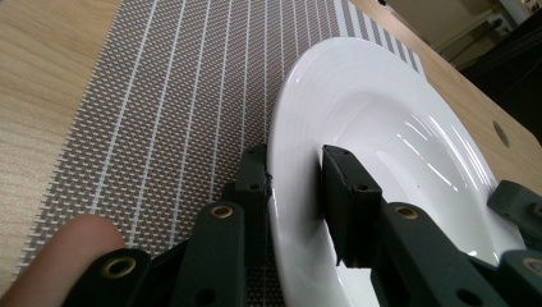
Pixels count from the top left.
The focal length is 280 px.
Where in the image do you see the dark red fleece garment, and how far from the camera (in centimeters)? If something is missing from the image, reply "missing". missing
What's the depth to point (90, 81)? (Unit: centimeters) 10.1
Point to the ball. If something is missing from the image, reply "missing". missing
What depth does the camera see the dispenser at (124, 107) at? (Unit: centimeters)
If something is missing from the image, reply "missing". missing
